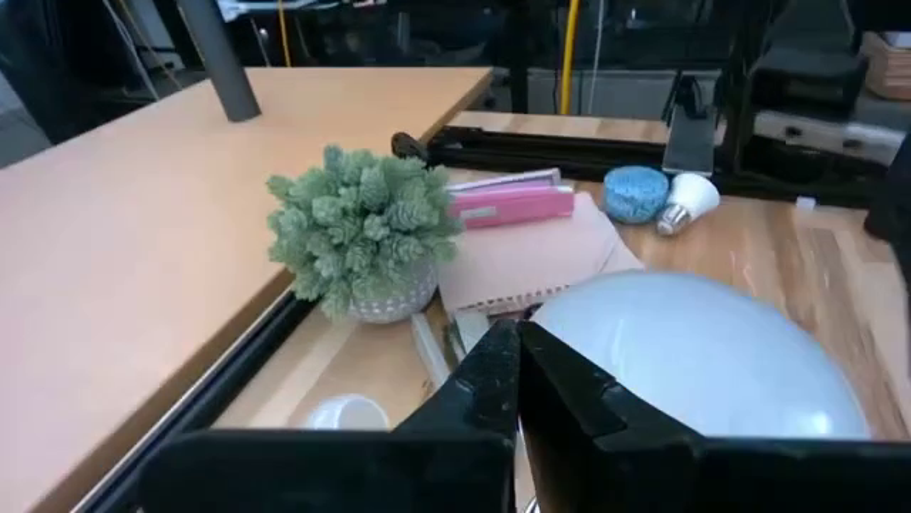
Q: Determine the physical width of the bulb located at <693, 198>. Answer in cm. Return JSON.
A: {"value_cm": 3.8}
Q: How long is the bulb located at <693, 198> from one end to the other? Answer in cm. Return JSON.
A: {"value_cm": 5.7}
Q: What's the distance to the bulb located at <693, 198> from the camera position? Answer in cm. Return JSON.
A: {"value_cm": 43.4}
